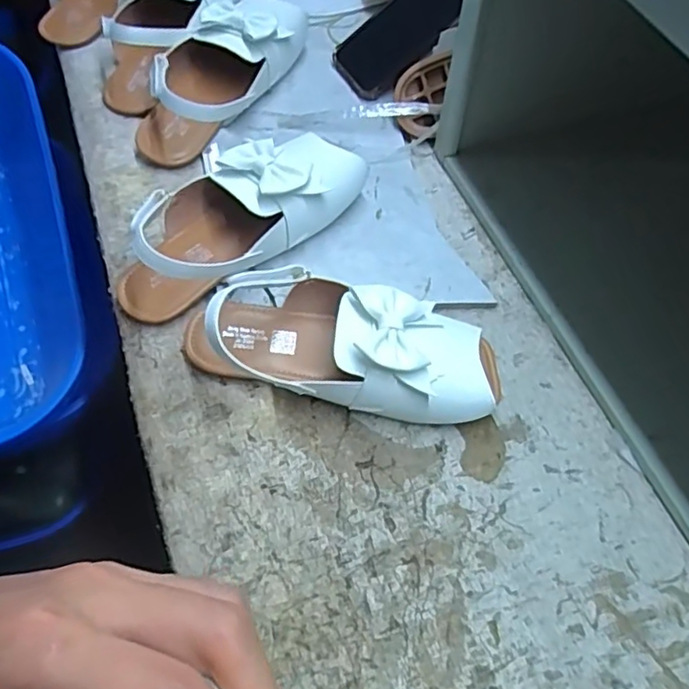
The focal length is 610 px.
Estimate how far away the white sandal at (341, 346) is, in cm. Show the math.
Opposite edges: (188, 324), (501, 396)
Actual size ≈ 21.8 cm
Apparent size = √((501 - 188)² + (396 - 324)²) = 321 px
Depth = focal length · actual size / apparent size = 610 · 21.8 / 321 = 41.4 cm
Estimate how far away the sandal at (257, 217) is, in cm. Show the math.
Opposite edges: (117, 300), (361, 158)
Actual size ≈ 21.4 cm
Apparent size = √((361 - 117)² + (300 - 158)²) = 282 px
Depth = focal length · actual size / apparent size = 610 · 21.4 / 282 = 46.3 cm
